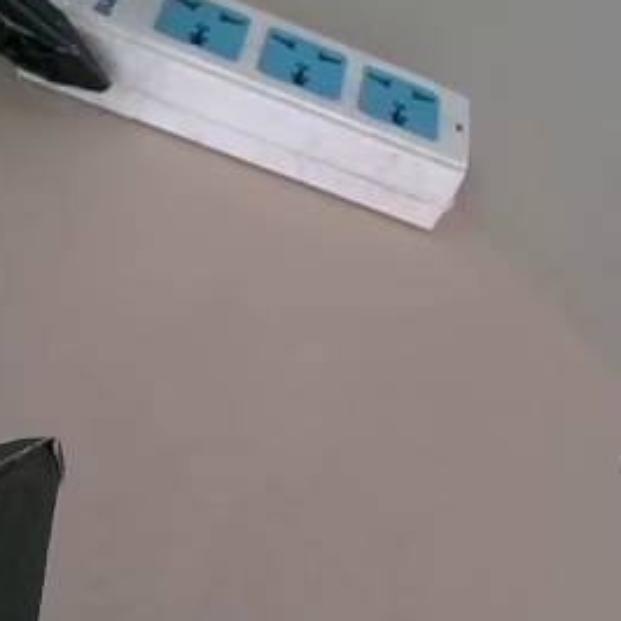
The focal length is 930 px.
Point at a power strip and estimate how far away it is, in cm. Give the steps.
Pixel: (204, 66)
Edges: (69, 15), (466, 166)
Apparent size = √((466 - 69)² + (166 - 15)²) = 425 px
Physical size ≈ 16.0 cm
Depth = focal length · physical size / apparent size = 930 · 16.0 / 425 = 35.0 cm
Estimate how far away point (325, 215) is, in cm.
37.8
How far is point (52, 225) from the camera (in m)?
0.320
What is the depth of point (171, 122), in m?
0.360
